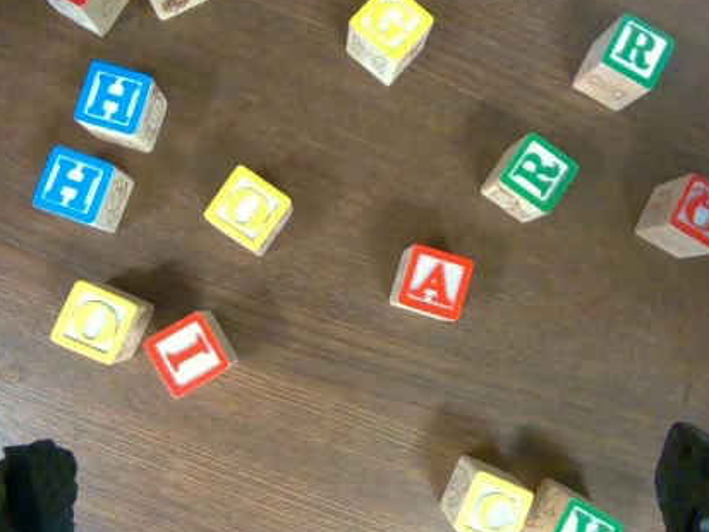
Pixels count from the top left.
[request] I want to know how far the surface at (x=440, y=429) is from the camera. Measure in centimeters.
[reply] around 29.0 centimeters
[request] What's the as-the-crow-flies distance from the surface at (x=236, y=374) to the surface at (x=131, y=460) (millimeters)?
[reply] around 67 millimeters
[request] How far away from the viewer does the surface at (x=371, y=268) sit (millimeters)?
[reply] around 294 millimeters
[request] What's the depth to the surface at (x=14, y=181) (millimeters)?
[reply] around 284 millimeters
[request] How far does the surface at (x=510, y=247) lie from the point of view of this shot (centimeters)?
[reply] around 30.0 centimeters
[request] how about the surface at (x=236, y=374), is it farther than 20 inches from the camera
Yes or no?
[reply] no
